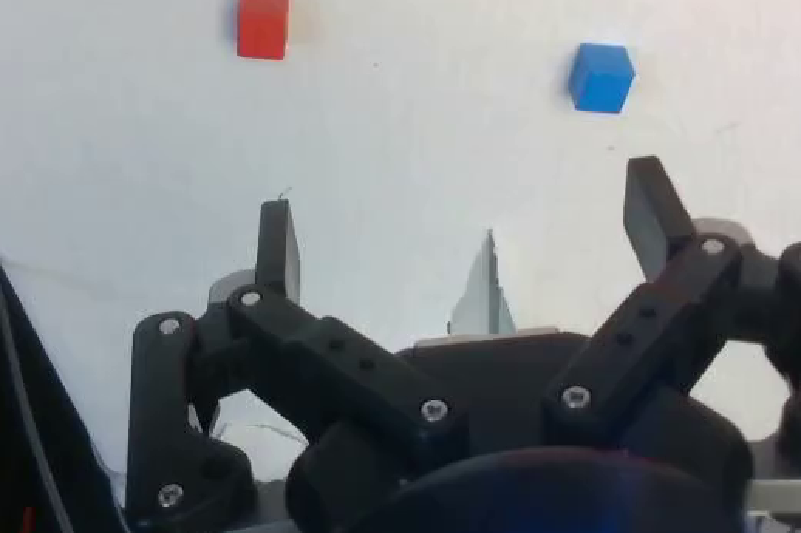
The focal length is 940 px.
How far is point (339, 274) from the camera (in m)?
0.728
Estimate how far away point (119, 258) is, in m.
0.727
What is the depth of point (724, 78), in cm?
59.2
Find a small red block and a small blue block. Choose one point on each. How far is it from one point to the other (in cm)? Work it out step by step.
Small red block: pixel (265, 23), depth ≈ 54.8 cm
Small blue block: pixel (602, 76), depth ≈ 56.8 cm
Gap in the image plane ≈ 20.3 cm
Depth gap = 56.8 − 54.8 = 2.0 cm
Total distance = √(gap in the image plane² + depth gap²) = √(20.3² + 2.0²) = 20.4 cm
